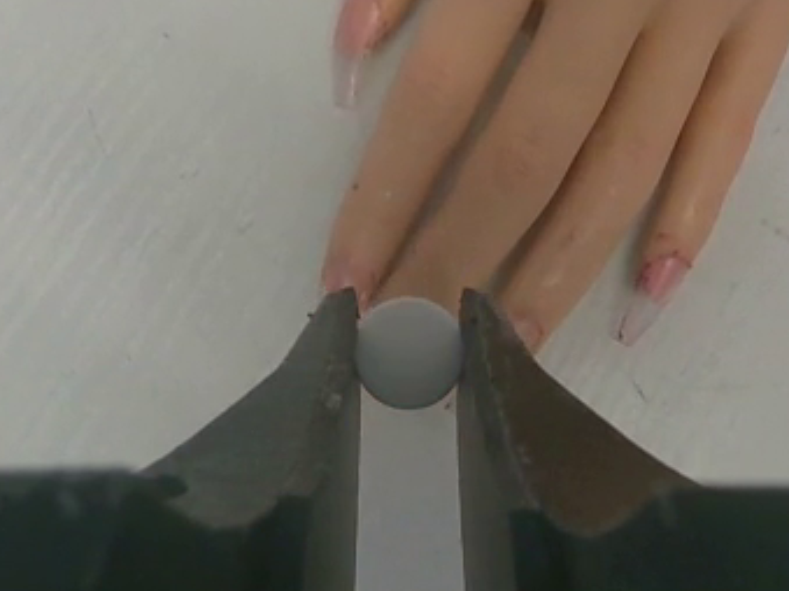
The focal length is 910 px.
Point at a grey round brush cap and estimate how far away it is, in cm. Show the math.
Pixel: (413, 354)
Edge pixels: (408, 298), (408, 410)
Apparent span = 410 - 298 = 112 px
True span ~ 1.5 cm
Distance = focal length * true span / apparent span = 910 * 1.5 / 112 = 12.2 cm
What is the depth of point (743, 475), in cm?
17.6
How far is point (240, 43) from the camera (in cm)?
19.0
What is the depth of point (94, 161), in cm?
18.6
